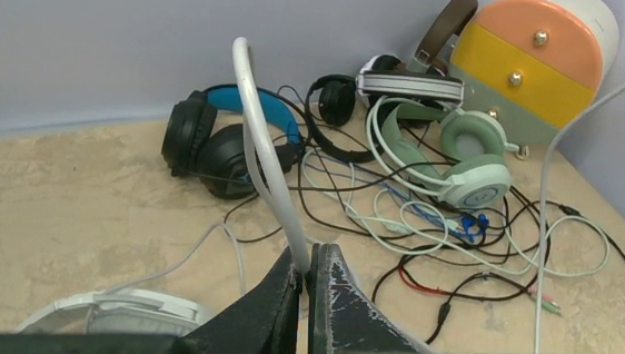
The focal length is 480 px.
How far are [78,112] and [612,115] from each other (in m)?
0.870

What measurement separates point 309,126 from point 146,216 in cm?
27.0

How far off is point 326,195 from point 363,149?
0.400 feet

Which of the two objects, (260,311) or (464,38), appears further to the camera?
(464,38)

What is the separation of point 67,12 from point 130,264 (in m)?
0.321

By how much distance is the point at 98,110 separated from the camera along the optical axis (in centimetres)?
71.6

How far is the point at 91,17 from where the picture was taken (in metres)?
0.619

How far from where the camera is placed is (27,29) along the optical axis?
1.979 ft

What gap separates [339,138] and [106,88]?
0.353 meters

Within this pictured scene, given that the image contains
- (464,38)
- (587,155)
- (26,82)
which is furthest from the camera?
(587,155)

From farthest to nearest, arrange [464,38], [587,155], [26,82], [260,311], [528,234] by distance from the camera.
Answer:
1. [587,155]
2. [464,38]
3. [528,234]
4. [26,82]
5. [260,311]

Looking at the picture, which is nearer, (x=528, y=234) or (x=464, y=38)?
(x=528, y=234)

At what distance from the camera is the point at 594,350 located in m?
0.585

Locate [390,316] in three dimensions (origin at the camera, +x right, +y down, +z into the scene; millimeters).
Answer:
(95, 168, 571)

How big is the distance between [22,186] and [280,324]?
0.637 metres

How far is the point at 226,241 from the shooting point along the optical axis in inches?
23.89

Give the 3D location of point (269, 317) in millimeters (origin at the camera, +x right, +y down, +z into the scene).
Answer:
(-8, 26, 90)

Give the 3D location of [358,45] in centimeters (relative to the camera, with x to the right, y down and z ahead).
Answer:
(7.9, -22.3, 80.5)

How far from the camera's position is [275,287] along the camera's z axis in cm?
10.6

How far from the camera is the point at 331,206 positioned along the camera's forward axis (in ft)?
2.212

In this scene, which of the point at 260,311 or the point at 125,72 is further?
the point at 125,72

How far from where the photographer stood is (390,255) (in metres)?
0.634

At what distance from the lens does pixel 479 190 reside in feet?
2.148
